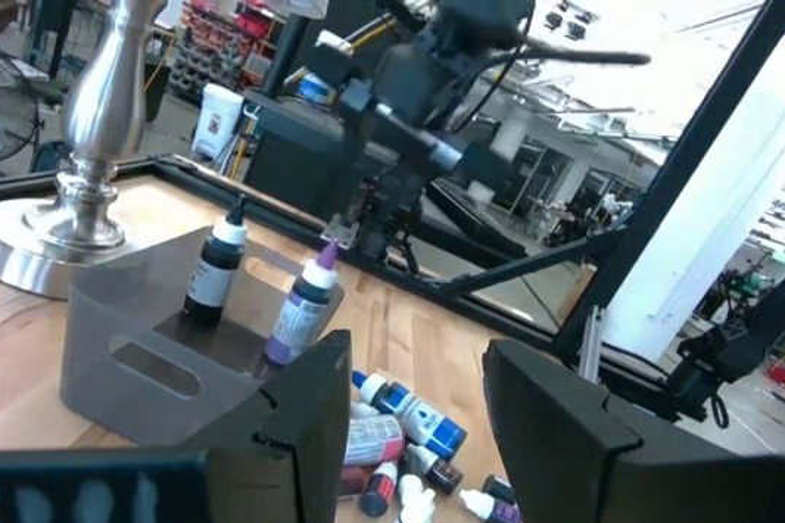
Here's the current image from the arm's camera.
> How far forward until the jaws are level with the bottle seen at (310, 295)? Reply in plain English.
Estimated 28.4 cm.
> If the gripper were to line up with the bottle seen at (310, 295), would it shift left or right? Reply in plain English.
left
